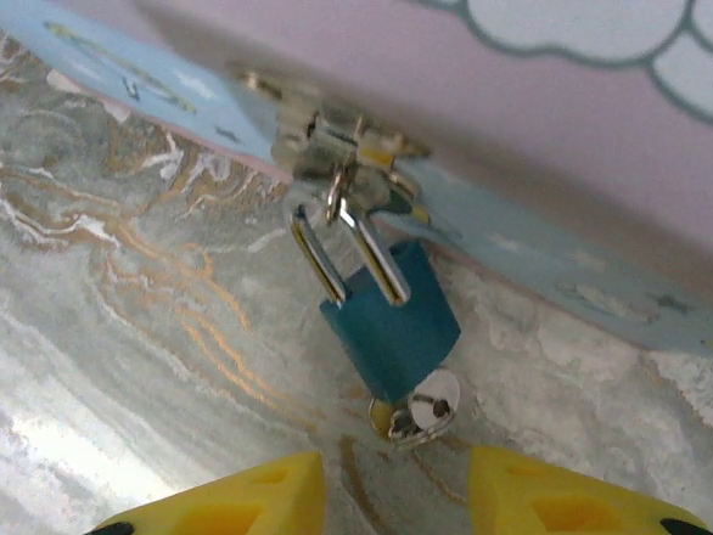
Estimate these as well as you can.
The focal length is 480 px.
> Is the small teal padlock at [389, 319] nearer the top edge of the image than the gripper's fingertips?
Yes
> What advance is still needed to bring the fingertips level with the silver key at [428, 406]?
19 mm
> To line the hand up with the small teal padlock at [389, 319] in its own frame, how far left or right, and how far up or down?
Left 1 mm, up 29 mm
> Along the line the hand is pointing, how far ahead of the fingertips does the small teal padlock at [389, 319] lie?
9 mm
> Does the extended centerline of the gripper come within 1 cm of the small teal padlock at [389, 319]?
No
